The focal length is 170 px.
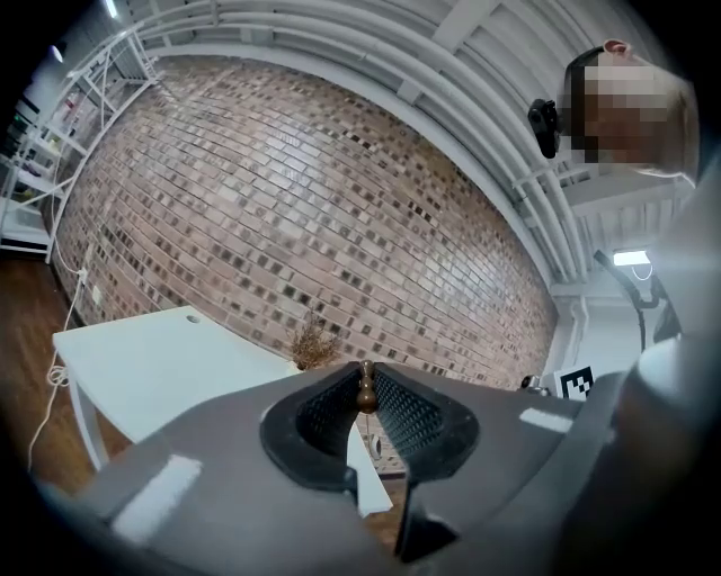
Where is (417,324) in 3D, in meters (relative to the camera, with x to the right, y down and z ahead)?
(0.307, 0.225, 0.911)

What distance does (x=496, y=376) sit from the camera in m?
1.190

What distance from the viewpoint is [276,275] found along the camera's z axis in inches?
27.53

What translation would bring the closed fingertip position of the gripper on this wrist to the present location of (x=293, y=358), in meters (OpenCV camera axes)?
(-0.253, 0.210, 0.442)

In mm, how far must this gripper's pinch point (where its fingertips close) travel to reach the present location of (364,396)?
24

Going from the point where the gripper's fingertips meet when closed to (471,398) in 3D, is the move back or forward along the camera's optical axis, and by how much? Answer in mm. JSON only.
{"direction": "back", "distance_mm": 55}

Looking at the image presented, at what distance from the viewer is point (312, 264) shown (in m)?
0.747

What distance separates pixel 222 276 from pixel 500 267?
6.022ft

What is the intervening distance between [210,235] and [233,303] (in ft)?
1.084

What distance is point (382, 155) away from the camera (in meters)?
0.853

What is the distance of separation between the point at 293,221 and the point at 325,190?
21.8 cm

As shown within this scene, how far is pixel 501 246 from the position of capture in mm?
1180

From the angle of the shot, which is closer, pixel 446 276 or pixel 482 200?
pixel 446 276

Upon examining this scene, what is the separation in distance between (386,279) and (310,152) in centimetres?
78.1

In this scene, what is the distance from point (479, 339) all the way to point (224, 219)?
1.711 metres

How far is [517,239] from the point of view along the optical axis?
50.63 inches

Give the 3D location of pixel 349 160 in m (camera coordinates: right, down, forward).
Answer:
(-0.068, -0.670, 0.794)

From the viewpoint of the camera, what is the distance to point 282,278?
2.318 feet

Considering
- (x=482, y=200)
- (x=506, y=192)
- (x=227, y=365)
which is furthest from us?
(x=506, y=192)

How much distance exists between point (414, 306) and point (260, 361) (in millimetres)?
776

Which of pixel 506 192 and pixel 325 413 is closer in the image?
pixel 325 413

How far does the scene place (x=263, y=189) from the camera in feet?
2.201

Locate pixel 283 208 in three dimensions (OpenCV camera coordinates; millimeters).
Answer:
(-364, -349, 703)

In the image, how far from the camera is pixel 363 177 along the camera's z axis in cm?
81.8

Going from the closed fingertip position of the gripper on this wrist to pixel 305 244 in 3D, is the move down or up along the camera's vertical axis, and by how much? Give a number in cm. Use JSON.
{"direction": "up", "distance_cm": 23.4}

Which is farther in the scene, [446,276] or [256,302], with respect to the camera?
[446,276]

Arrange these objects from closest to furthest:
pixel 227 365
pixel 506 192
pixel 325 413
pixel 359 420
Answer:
pixel 325 413 → pixel 227 365 → pixel 359 420 → pixel 506 192
